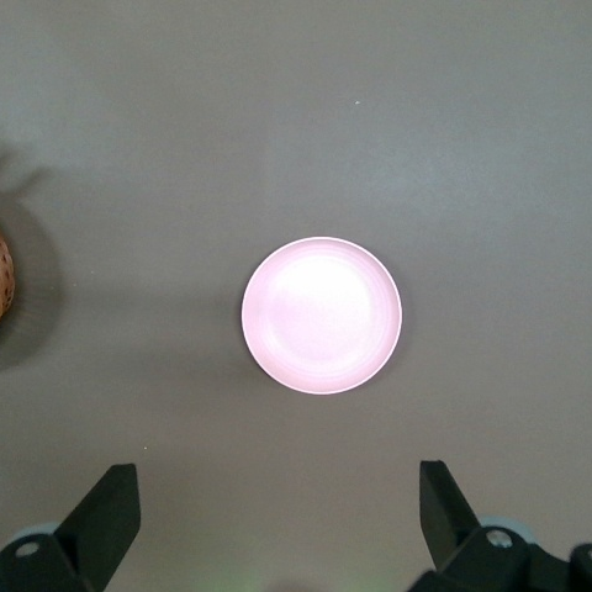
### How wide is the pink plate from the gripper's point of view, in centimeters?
19.9 cm

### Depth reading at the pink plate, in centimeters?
60.4 cm

